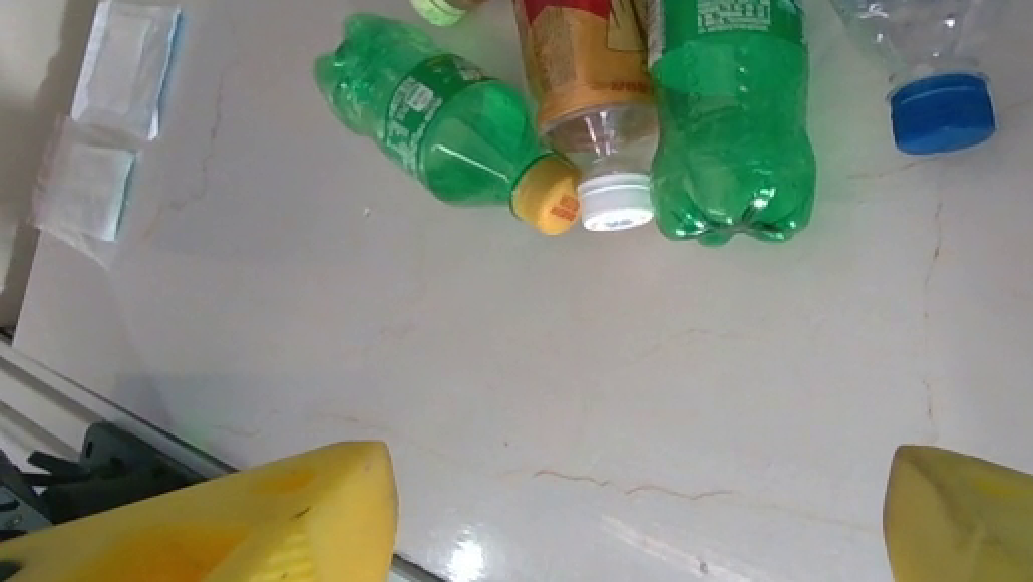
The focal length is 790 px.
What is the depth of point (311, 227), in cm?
45.9
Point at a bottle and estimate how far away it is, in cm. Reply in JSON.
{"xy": [735, 169], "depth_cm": 27.4}
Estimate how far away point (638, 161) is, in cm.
31.9
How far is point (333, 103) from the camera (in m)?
0.388
